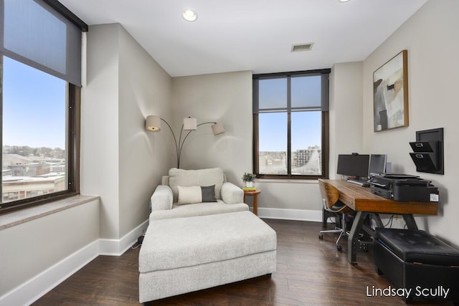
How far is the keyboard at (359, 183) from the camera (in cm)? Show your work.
Endpoints: (346, 180), (369, 184)
Real size: about 33.2 cm
Size in pixels = sqrt((369 - 346)^2 + (184 - 180)^2) = 23 px
Focal length: about 190 px
Depth = focal length * real size / size in pixels = 190 * 33.2 / 23 = 274.3 cm
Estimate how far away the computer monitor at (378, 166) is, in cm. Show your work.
Endpoints: (377, 154), (377, 174)
Real size: about 26.9 cm
Size in pixels = 174 - 154 = 20 px
Depth = focal length * real size / size in pixels = 190 * 26.9 / 20 = 255.6 cm
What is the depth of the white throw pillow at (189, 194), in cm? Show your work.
Endpoints: (178, 195), (202, 195)
Real size: about 34.0 cm
Size in pixels = 202 - 178 = 24 px
Depth = focal length * real size / size in pixels = 190 * 34.0 / 24 = 269.2 cm
